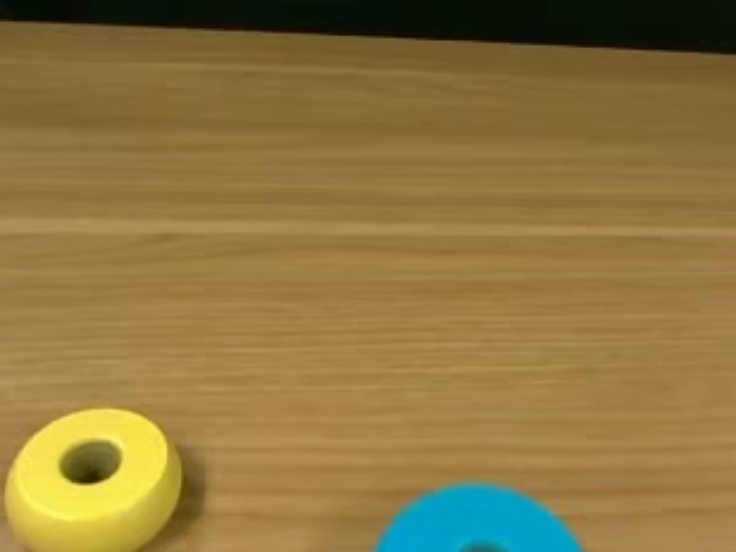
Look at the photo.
Q1. How far does the camera sit from the surface at (572,151)? No need to be exact.
A1. 502 mm

Q2. the surface at (634,505) further from lens than the surface at (94,136)
A2. no

Q3. I need the depth offset of the surface at (656,241) relative to the surface at (527,422), please. No need to be exact.
A3. 102 mm

